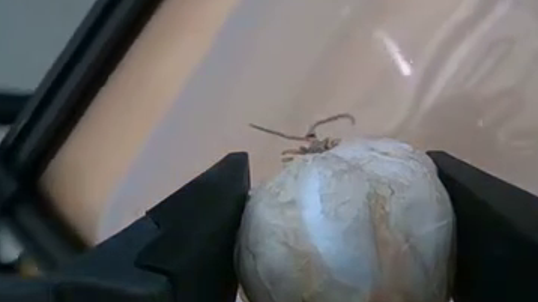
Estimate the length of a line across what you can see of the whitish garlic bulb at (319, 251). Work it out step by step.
Real size ≈ 3.7 cm
Edge pixels: (238, 251), (451, 251)
Size in pixels = 451 − 238 = 213 px
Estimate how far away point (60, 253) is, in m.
0.253
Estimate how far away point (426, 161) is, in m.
0.093
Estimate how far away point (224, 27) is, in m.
0.242
